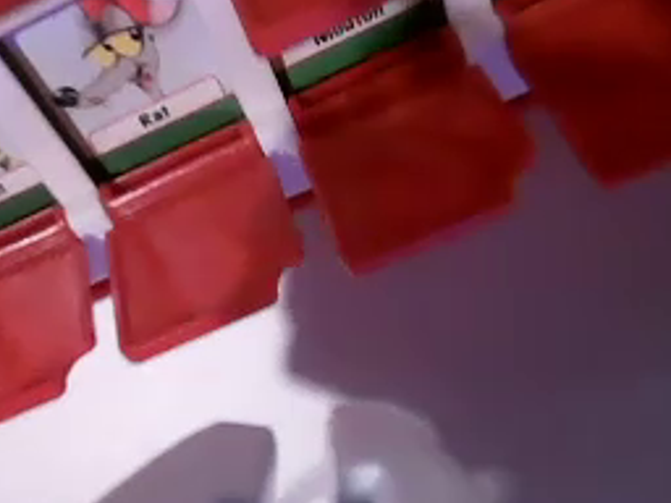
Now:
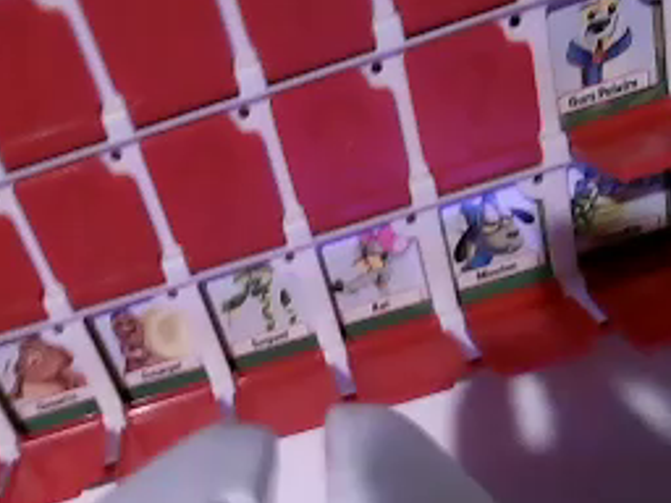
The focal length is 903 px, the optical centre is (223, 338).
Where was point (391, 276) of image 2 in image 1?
[161, 64]
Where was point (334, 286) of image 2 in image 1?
[58, 100]
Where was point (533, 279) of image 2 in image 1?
[413, 28]
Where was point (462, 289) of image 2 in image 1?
[289, 67]
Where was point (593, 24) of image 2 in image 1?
out of view
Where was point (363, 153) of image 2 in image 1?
out of view
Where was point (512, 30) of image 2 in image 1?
out of view
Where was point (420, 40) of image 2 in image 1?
out of view
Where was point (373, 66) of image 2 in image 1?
out of view
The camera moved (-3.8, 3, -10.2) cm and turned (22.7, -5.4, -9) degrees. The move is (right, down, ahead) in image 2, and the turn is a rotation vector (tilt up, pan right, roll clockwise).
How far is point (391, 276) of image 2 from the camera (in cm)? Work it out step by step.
Same point in image 1: (161, 64)
Lens distortion: small
With the camera's turn undone = (161, 64) rotated by (-22.7, 5.4, 9) degrees = (262, 430)
Disparity in y = 430 − 276 = 154 px
Pixels from centre = 430 − 338 = 92 px
Depth = (focal length × move down − pixels from centre × move ahead) ÷ disparity = (903 × 3 − 92 × (-10.2)) ÷ 154 = (2709 − (-938.4)) ÷ 154 = 3647.4 ÷ 154 = 23.7 cm
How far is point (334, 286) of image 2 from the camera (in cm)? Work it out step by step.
Same point in image 1: (58, 100)
Lens distortion: small
With the camera's turn undone = (58, 100) rotated by (-22.7, 5.4, 9) degrees = (159, 448)
Disparity in x = 159 − 334 = -175 px
Pixels from centre = 159 − 223 = -64 px
Depth = (focal length × move right − pixels from centre × move ahead) ÷ disparity = (903 × (-3.8) − (-64) × (-10.2)) ÷ (-175) = (-3431.4 − 652.8) ÷ (-175) = -4084.2 ÷ (-175) = 23.3 cm
